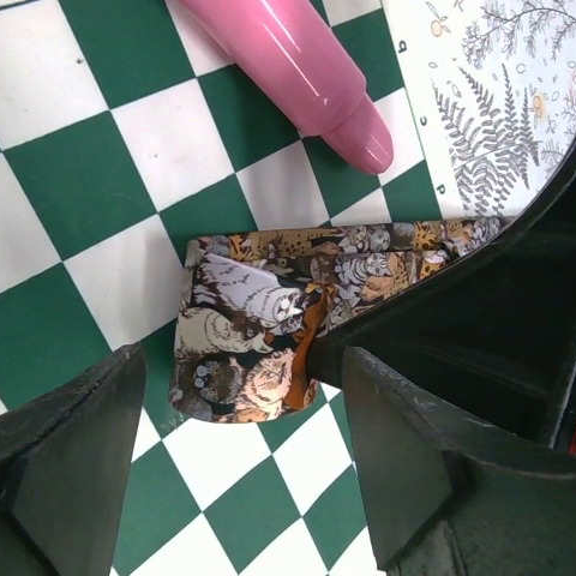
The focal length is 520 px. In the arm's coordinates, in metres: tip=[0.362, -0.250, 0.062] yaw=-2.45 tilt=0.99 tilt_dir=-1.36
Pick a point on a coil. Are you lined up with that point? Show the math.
Coil: pixel (247, 324)
Going straight down, the gripper lands at: (212, 351)
Error right in the picture ≈ 0.010 m
Error up in the picture ≈ 0.009 m
Picture right, in the arm's axes = (cos(yaw), sin(yaw)) = (cos(-2.45), sin(-2.45)) = (-0.770, -0.638)
Picture up, in the arm's axes = (-sin(yaw), cos(yaw)) = (0.638, -0.770)
Move = error right × picture right + error up × picture up = 0.010 × (-0.770, -0.638) + 0.009 × (0.638, -0.770) = (-0.002, -0.013) m
Goal = tip + move = (0.362, -0.250) + (-0.002, -0.013) = (0.360, -0.263) m
Length of the move = √((-0.002)² + (-0.013)²) = 0.013 m
Lined up (within 0.02 m)? 0.013 < 0.02, so yes
